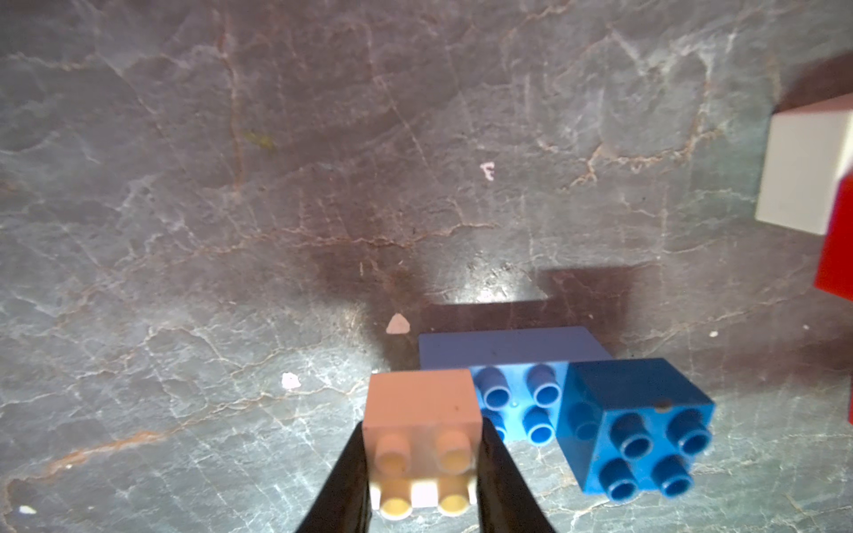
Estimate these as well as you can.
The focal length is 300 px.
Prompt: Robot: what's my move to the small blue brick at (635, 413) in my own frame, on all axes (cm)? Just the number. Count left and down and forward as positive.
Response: -5.7, -1.8, -0.7

